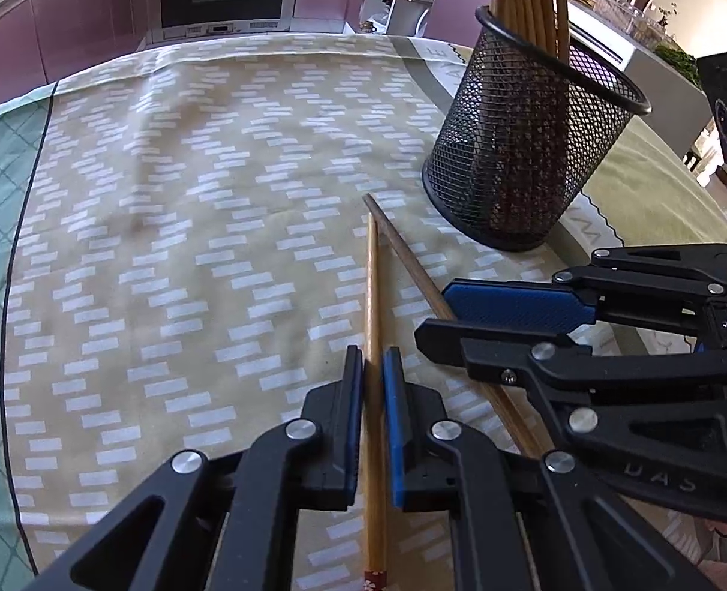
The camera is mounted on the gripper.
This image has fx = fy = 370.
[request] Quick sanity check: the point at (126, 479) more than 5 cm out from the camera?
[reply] yep
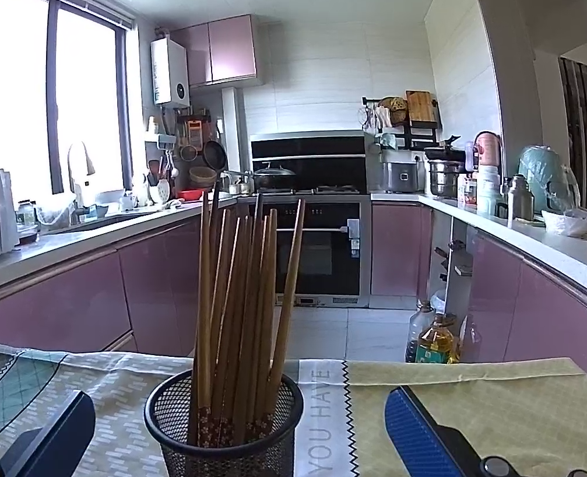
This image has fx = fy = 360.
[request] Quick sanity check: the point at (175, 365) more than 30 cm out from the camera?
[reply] yep
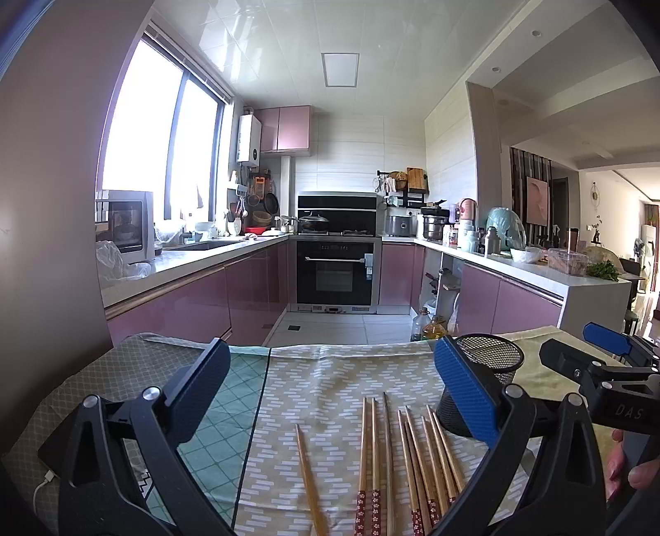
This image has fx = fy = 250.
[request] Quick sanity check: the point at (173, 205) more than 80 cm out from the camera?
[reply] yep
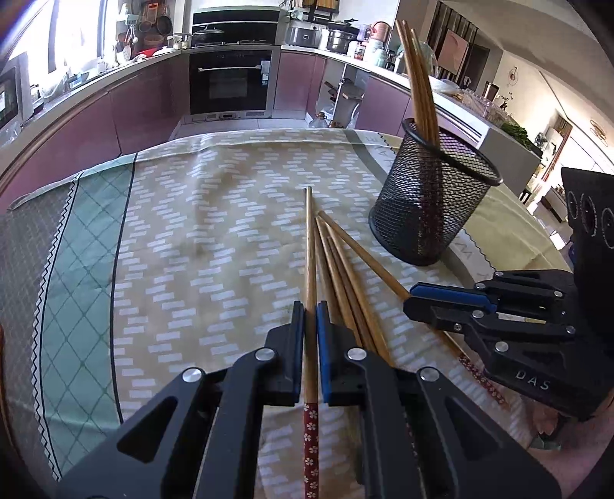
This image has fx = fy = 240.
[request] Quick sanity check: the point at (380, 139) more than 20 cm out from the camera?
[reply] yep
